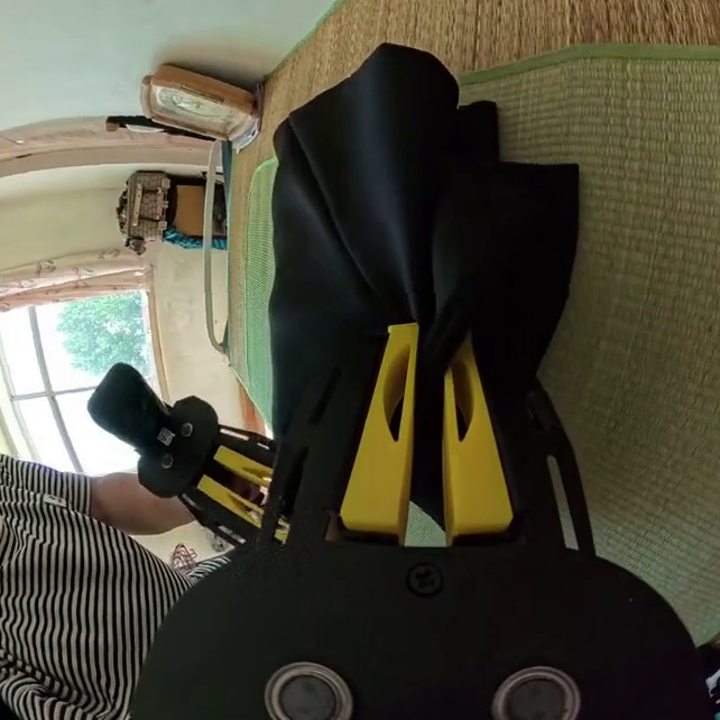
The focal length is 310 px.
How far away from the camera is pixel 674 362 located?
0.12 meters

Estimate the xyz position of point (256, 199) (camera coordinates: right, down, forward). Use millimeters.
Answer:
(-296, -420, 770)

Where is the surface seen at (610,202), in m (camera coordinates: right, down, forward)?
(0.148, -0.096, 0.134)

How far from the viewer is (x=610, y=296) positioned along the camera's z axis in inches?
5.82

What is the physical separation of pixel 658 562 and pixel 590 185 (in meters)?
0.27

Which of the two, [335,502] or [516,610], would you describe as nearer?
[516,610]

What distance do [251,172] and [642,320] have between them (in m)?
0.97

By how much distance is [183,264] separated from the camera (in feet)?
9.34

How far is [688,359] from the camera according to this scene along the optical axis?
11.2 centimetres

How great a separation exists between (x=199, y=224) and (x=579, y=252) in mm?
2719

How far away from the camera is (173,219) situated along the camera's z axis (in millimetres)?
2098

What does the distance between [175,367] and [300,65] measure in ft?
11.11

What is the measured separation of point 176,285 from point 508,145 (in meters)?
3.40

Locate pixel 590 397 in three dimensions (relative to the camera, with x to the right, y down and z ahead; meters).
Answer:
(0.151, 0.028, 0.170)

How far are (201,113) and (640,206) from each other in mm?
1141

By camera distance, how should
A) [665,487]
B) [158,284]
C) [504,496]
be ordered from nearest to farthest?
1. [504,496]
2. [665,487]
3. [158,284]

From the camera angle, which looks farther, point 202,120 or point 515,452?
point 202,120

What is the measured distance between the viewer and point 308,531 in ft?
0.20

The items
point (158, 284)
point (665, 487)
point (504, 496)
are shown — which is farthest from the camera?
point (158, 284)

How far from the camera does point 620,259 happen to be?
13.8cm

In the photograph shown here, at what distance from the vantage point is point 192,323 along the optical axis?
313.9 cm

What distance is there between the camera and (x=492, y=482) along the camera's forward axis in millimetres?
65
